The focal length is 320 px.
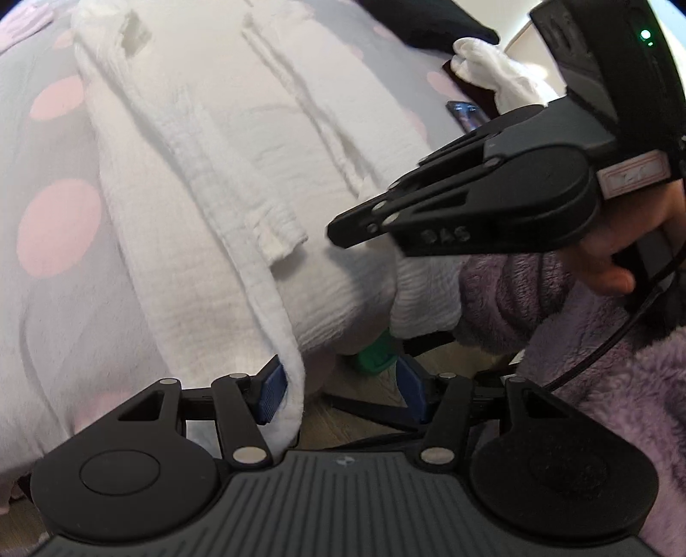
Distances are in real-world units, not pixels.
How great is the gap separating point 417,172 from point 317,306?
10.2 cm

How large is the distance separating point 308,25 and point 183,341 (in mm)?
362

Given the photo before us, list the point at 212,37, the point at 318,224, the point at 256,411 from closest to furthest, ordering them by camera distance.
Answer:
the point at 256,411
the point at 318,224
the point at 212,37

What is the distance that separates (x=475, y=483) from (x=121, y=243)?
198 millimetres

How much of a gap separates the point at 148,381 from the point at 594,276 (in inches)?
9.65

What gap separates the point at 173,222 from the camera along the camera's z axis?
162 millimetres

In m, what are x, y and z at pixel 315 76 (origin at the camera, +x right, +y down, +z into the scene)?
(-0.028, -0.201, 0.258)

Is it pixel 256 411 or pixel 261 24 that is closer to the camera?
pixel 256 411

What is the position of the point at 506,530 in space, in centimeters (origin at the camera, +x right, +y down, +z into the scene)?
(2.8, 4.2, 3.7)

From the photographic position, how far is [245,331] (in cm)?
15.4

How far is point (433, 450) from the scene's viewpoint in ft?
0.201

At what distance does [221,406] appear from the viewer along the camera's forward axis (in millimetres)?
80

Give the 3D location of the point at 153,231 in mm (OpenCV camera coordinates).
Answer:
(-109, -31, 157)

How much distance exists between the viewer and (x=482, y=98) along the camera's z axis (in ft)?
1.357

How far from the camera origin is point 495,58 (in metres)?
0.345

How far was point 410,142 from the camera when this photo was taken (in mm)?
257

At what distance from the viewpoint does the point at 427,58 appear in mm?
436

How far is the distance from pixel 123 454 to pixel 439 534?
65mm

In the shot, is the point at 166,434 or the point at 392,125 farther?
the point at 392,125

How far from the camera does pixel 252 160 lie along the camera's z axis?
0.216 meters

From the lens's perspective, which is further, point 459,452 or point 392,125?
point 392,125

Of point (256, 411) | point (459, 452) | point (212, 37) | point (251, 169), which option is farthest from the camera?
point (212, 37)

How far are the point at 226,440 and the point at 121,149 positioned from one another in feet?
0.712
